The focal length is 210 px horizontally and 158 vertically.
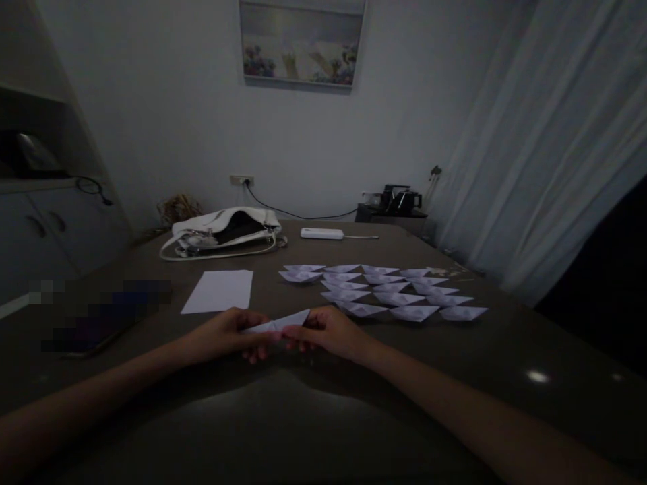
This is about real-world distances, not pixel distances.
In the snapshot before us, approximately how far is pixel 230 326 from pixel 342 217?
56.22 inches

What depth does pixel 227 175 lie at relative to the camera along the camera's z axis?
4.657 ft

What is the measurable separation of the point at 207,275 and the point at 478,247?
1393mm

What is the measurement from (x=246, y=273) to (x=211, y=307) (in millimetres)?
130

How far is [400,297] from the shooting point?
41.2 centimetres

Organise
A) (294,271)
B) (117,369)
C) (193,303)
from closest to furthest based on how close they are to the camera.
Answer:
(117,369), (193,303), (294,271)

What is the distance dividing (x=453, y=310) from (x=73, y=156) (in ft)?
5.45

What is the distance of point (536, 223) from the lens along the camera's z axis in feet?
3.17

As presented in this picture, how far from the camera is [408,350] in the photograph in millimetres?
511

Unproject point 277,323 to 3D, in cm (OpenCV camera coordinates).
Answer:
(-6.0, 13.9, 27.2)

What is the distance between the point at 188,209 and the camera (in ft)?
4.20

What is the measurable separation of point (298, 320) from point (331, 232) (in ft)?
1.64

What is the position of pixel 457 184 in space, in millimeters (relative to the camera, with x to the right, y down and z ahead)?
(874, -510, 1456)

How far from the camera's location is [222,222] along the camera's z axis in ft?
1.97

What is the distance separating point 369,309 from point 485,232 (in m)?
1.23

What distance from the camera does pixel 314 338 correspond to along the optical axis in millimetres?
253

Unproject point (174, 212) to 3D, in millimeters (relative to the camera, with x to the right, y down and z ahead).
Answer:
(-952, -256, 1328)

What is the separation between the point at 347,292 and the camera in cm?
41.1

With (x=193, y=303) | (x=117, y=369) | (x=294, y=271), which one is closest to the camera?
(x=117, y=369)

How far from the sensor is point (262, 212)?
0.67 meters

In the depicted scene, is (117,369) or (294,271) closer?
(117,369)

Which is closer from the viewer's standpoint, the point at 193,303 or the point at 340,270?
the point at 193,303
